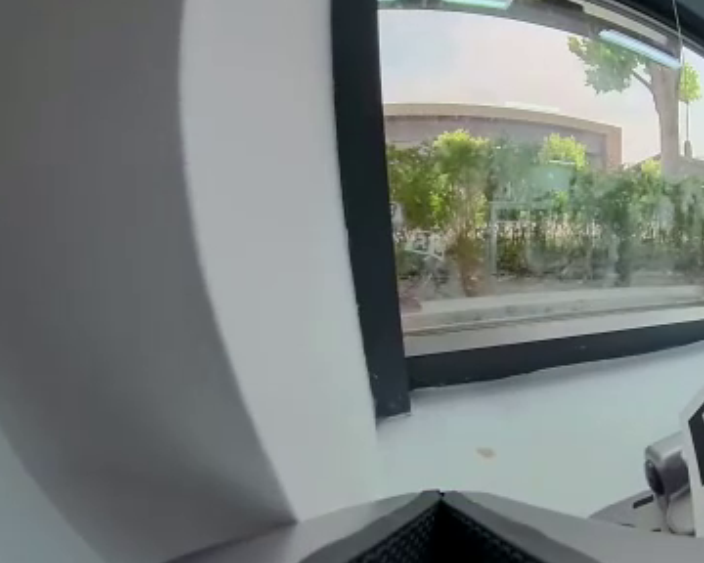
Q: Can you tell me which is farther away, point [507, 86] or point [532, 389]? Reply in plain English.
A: The more distant is point [507, 86].
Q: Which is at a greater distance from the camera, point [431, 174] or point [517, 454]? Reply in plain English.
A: I think point [431, 174].
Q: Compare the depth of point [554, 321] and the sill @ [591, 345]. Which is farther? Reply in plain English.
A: I think point [554, 321].
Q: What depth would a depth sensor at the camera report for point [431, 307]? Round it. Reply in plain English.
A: The depth is 44 cm.
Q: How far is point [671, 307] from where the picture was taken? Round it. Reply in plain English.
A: 37 cm or so.
